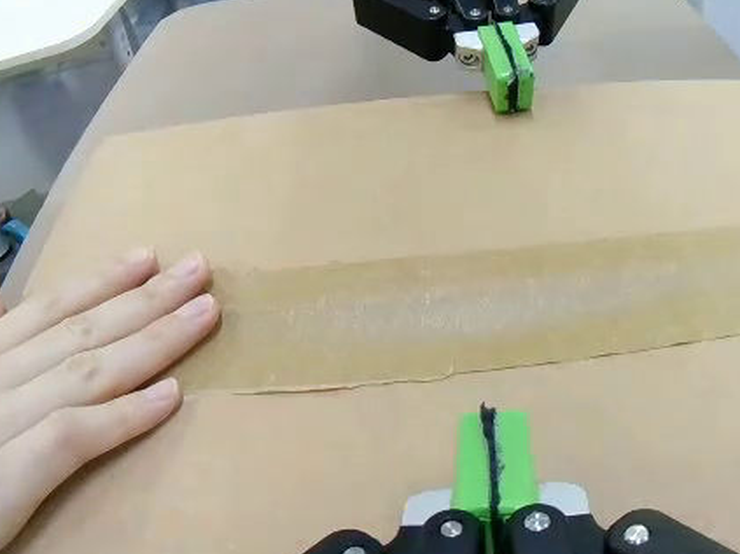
Tell me how far into the scene the point at column 51, row 488 sits, measured from the camera. Measure in meters.
0.168 metres, roughly.
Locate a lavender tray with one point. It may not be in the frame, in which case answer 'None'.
None
Where in the image can you see the box? It may not be in the frame, in which case answer 'None'.
column 663, row 173
Tell me the distance between the camera and the point at column 347, row 463. Measure in meters.
I'd estimate 0.154 metres.
